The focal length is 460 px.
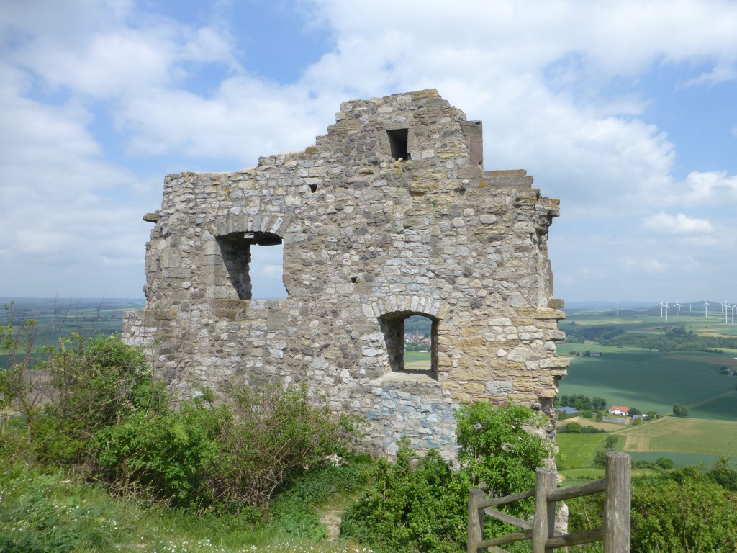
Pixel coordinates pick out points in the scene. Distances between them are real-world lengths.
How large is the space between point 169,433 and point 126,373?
4.69 feet

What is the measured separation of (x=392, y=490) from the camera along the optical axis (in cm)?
552

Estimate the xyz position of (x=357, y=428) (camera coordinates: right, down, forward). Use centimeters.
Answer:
(-18, 240, 733)

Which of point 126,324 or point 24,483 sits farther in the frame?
point 126,324

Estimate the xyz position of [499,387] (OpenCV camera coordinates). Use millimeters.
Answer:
(1928, 1632, 6820)

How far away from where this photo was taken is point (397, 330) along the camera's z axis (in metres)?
8.21

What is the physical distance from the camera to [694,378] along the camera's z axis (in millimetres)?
31594

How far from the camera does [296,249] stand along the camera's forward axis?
792 cm

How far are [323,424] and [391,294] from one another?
2.22 metres

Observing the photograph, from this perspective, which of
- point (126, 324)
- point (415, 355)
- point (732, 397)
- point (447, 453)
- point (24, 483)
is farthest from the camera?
point (732, 397)

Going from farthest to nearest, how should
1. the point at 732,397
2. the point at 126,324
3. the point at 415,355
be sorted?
the point at 732,397 > the point at 415,355 > the point at 126,324

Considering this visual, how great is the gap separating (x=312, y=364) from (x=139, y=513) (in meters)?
3.32

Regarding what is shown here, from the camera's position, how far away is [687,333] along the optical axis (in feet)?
191

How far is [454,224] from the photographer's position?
7141 mm

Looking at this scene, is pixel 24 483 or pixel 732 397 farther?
pixel 732 397

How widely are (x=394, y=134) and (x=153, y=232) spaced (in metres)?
4.88

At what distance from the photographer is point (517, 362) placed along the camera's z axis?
6.77 meters

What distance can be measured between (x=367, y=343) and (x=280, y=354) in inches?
61.4

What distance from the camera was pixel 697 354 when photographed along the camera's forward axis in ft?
137

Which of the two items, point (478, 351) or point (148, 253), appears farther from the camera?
point (148, 253)

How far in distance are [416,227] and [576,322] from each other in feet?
260

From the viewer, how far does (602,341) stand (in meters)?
54.6

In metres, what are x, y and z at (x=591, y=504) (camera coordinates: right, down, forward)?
(4.64, 4.73, 9.64)
